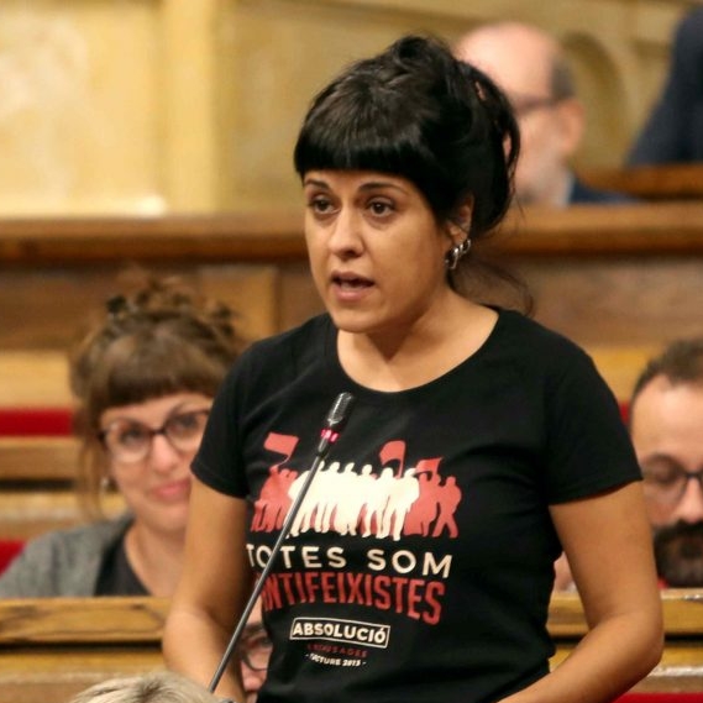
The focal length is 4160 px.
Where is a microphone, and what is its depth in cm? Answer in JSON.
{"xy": [284, 530], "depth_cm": 361.4}
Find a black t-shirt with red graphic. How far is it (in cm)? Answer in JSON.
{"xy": [409, 535], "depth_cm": 357.9}
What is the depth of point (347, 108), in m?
3.56
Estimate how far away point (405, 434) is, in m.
3.60
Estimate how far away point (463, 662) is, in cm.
359.1
